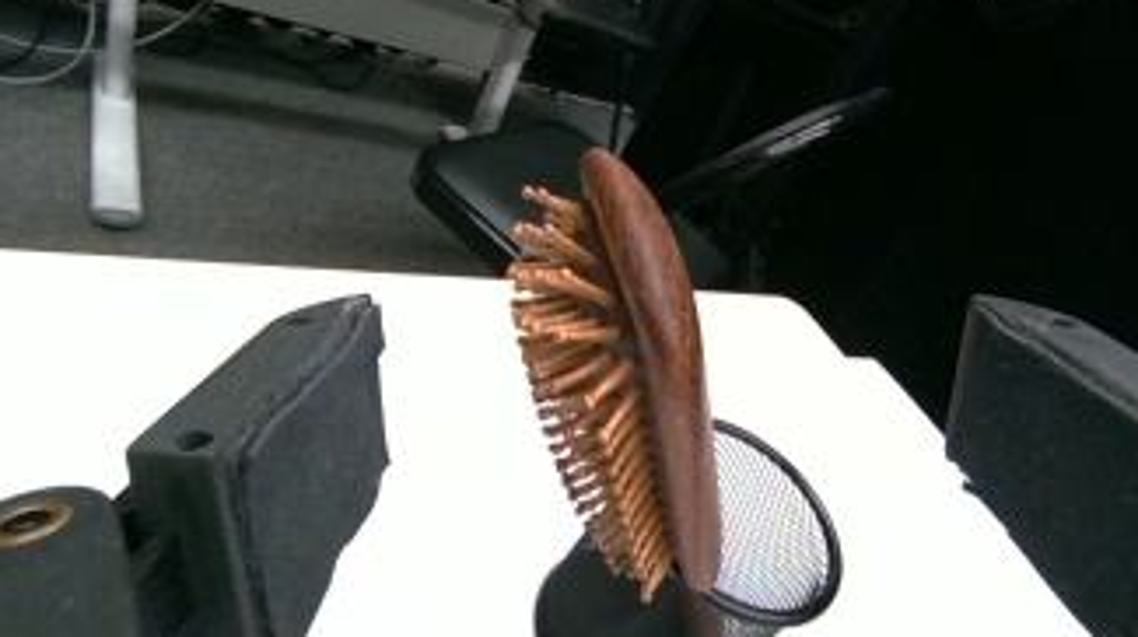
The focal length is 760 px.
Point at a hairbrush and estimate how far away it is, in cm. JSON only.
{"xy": [600, 302], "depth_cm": 16.8}
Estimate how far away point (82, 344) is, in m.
0.336
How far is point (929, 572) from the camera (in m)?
0.473
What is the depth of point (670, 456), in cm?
17.2
